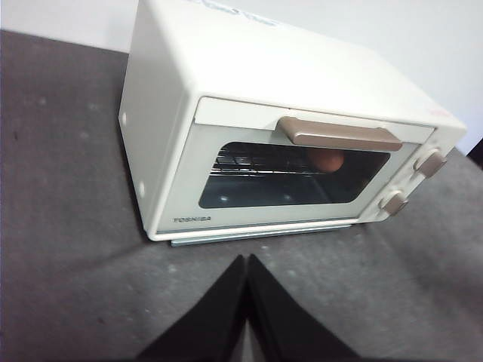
- Which direction and how far sideways to align the fingertips with the handle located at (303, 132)?
- 0.044 m right
- Moving forward 0.09 m along where it's aimed, does the hand stay short of the toaster oven? Return a boolean.
- true
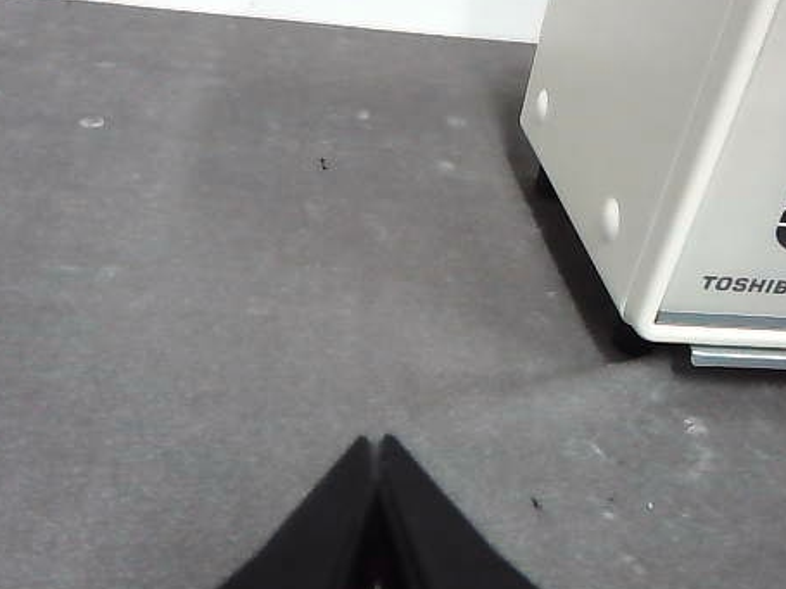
- Which direction and how far sideways to align the fingertips with the toaster oven?
- 0.110 m right
- Moving forward 0.063 m along where it's aimed, does the hand stay short of the toaster oven? Return a boolean.
- true
